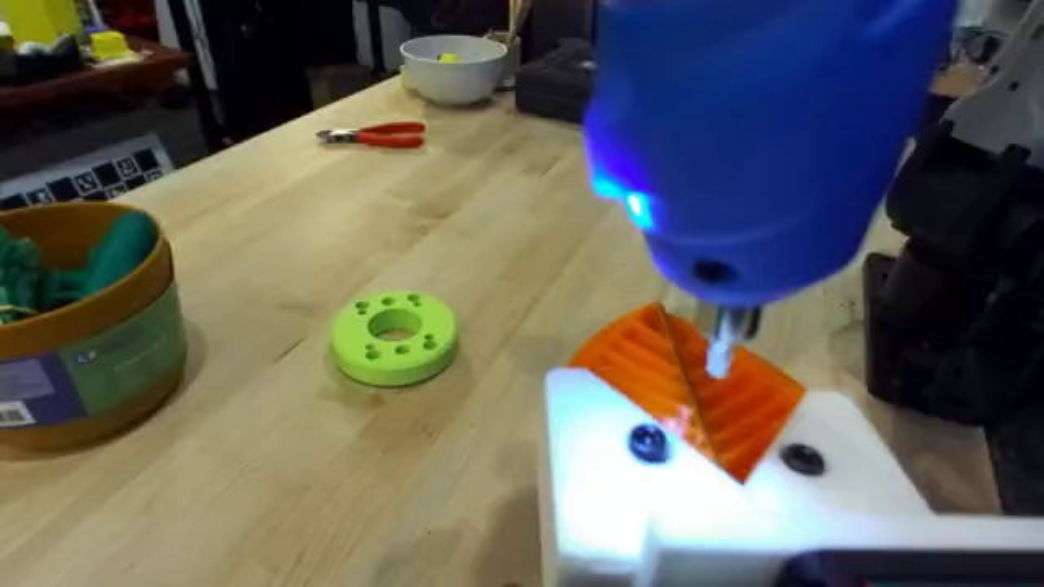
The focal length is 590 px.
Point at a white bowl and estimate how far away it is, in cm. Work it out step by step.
Location: (452, 66)
Opposite edges: (402, 70), (504, 70)
Size in the image = 504 − 402 = 102 px
True size ≈ 14.4 cm
Distance from the camera = focal length × true size ÷ size in the image = 590 × 14.4 ÷ 102 = 83.3 cm
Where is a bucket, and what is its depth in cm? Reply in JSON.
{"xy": [82, 326], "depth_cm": 30.7}
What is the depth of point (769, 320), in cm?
47.5
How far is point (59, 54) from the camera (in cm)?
123.0
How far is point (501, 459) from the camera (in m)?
0.356
